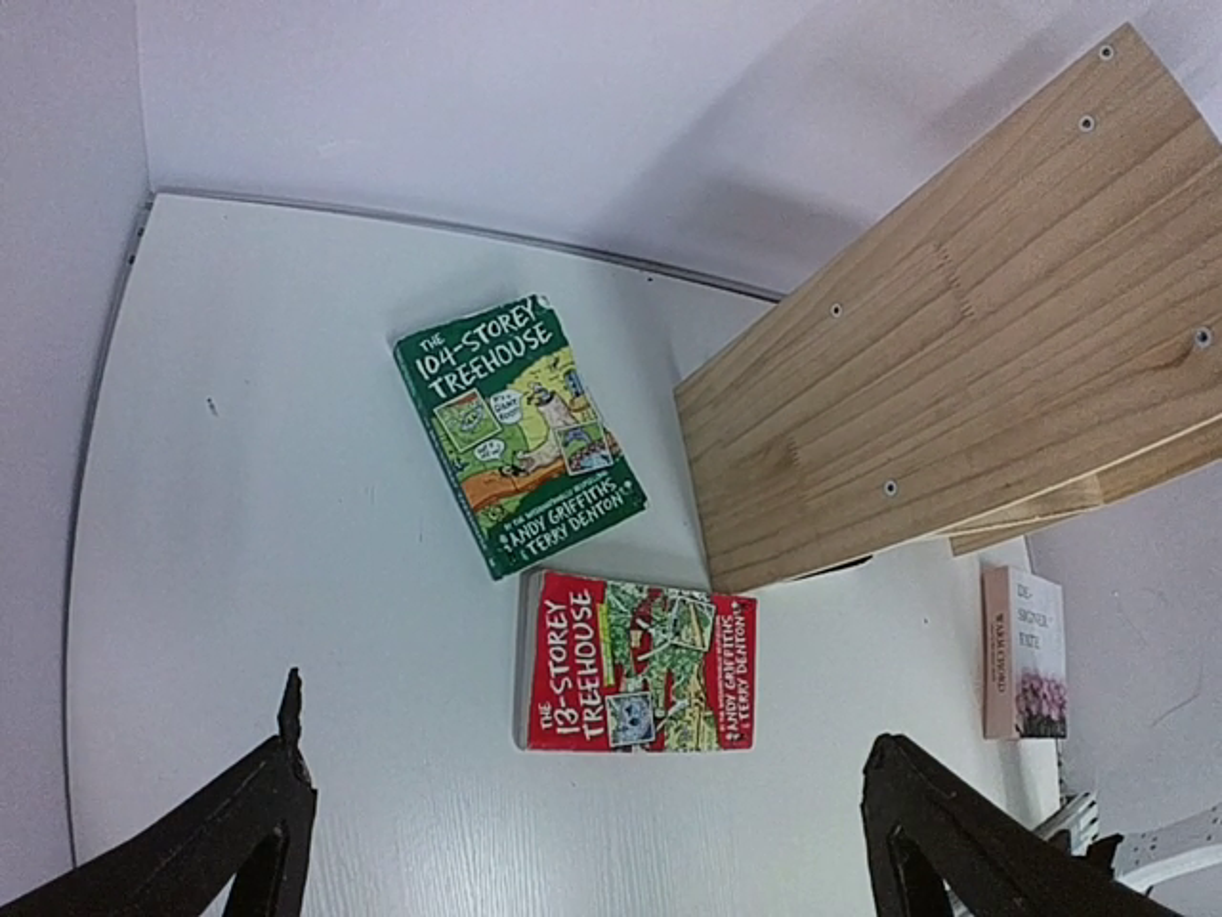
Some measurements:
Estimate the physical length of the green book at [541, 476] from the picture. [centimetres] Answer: Somewhere around 19.5 cm.
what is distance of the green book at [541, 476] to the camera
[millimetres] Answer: It's 488 mm away.
